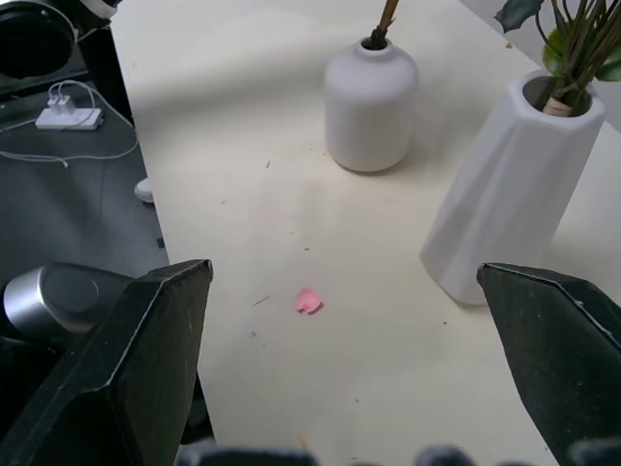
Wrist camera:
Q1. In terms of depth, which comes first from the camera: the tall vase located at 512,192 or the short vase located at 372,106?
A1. The tall vase, by the look of it.

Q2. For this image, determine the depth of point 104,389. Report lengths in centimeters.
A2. The camera is 5.6 cm from point 104,389.

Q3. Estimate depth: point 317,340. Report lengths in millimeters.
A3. Somewhere near 286 mm.

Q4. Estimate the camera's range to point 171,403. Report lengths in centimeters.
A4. 7.5 cm.

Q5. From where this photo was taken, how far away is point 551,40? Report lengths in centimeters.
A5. It's 20.6 cm away.

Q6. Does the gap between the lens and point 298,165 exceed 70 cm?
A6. No.

